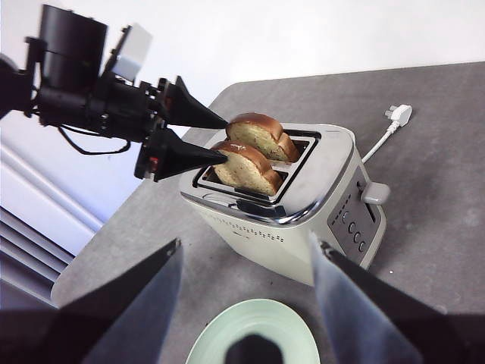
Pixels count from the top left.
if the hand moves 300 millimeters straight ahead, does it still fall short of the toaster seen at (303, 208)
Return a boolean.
false
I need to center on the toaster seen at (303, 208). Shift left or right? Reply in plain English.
Hmm, right.
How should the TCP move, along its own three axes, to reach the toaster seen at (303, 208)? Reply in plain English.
The gripper should go 58 millimeters to the right, 83 millimeters down and 204 millimeters forward.
